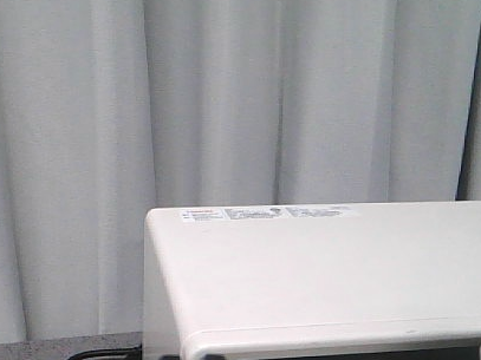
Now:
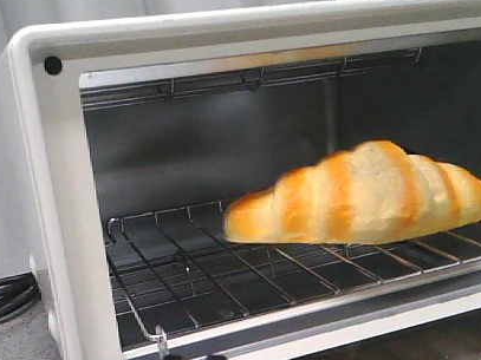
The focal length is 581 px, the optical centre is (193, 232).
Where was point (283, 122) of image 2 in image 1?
hidden
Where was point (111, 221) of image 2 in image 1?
hidden
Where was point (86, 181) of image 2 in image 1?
out of view
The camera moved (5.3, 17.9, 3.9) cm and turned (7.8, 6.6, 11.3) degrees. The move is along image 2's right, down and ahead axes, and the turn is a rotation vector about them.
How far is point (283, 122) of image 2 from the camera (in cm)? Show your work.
In image 1: hidden, so can't triangulate
Depth ~ 57.0 cm
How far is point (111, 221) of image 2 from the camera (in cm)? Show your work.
In image 1: hidden, so can't triangulate
Depth ~ 53.3 cm
